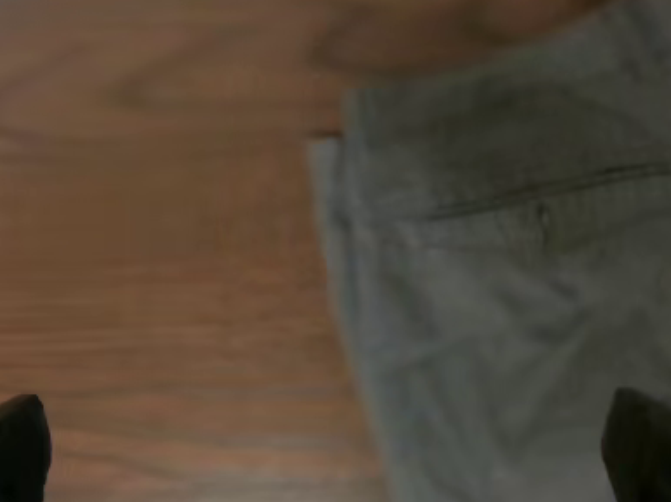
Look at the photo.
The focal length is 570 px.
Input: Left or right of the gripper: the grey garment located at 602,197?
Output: right
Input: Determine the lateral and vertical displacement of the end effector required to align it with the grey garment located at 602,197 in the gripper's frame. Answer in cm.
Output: 14.5 right, then 3.4 down
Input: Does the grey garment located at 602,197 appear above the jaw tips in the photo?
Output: yes
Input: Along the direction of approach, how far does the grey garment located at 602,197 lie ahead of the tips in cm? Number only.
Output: 20.3
